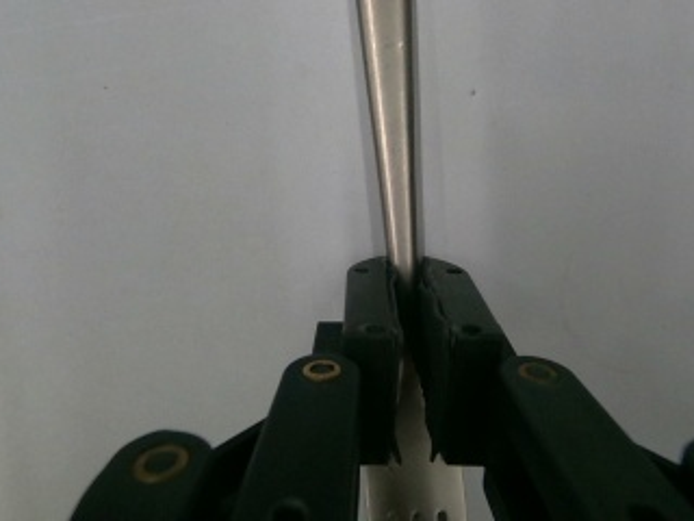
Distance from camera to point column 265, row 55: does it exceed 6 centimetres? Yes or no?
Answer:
yes
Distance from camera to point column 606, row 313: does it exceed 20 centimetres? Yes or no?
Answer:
no
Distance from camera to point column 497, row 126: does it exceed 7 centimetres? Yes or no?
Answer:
yes
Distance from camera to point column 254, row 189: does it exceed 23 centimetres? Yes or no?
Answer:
no
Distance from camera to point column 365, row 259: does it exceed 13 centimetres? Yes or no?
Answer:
no
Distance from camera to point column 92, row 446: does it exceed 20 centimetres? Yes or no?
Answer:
no
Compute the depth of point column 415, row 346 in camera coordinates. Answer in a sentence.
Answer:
The distance between the camera and point column 415, row 346 comes out to 8.9 centimetres.
